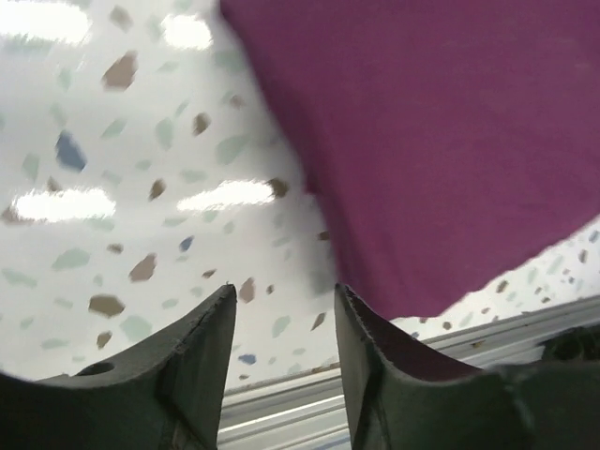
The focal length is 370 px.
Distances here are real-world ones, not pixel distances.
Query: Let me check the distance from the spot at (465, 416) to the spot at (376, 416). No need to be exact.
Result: roughly 4 cm
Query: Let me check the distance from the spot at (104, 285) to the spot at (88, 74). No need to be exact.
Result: roughly 13 cm
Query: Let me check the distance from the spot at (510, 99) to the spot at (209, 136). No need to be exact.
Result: roughly 20 cm
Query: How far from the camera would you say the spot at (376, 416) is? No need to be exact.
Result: roughly 7 cm
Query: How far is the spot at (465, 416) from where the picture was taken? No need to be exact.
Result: roughly 4 cm
